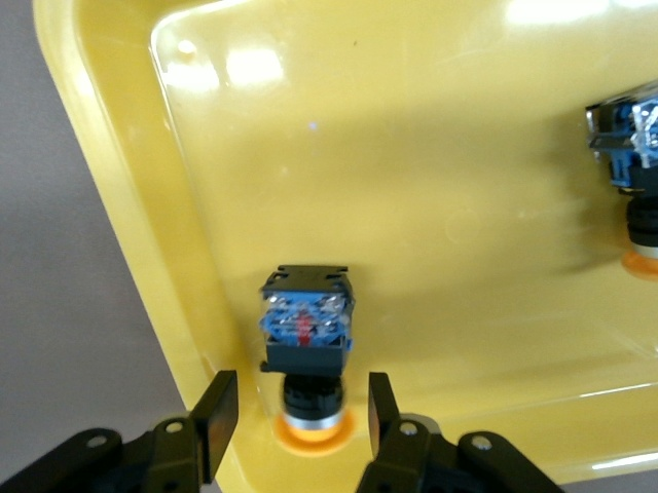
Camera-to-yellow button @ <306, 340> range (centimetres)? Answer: Approximately 16.4 cm
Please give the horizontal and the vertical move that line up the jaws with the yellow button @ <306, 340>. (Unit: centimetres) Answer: Right by 0.1 cm, then up by 2.1 cm
